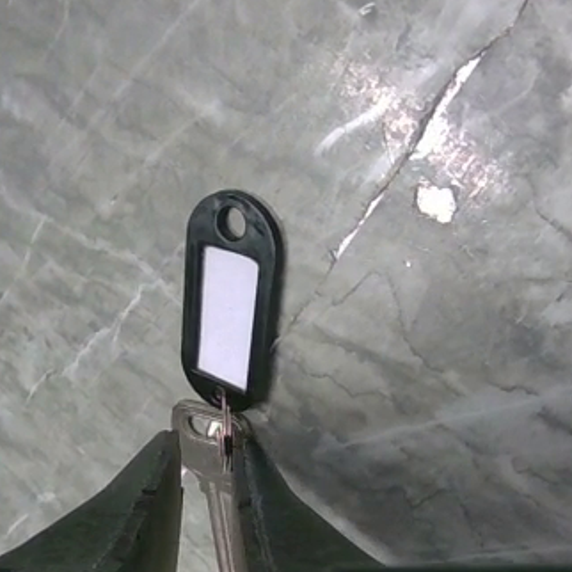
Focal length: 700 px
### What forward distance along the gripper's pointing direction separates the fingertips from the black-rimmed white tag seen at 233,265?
2.2 cm.

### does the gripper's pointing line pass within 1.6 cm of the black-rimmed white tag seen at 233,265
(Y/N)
N.

